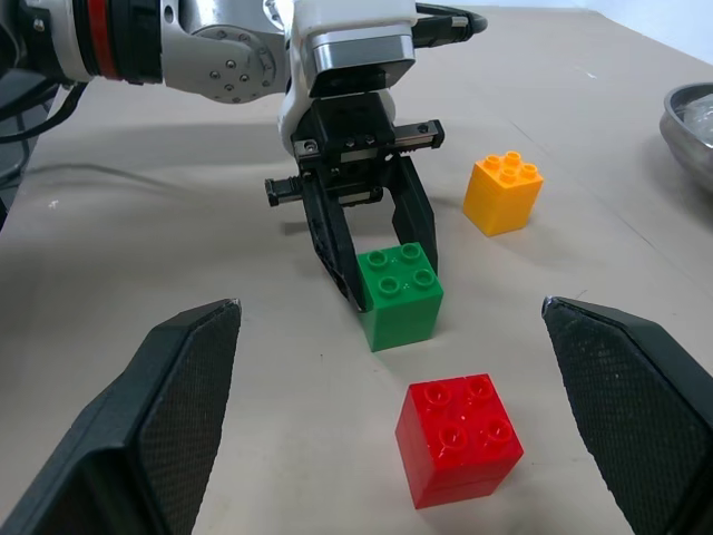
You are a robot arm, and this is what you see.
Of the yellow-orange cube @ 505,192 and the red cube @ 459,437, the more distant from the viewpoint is the yellow-orange cube.
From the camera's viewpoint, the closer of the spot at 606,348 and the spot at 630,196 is the spot at 606,348.
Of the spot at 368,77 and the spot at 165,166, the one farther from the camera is the spot at 165,166.
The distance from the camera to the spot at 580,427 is 87 mm.
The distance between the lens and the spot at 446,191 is 301 mm.
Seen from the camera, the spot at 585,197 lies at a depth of 307 mm.
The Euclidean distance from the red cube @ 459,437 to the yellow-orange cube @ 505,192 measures 156 mm.
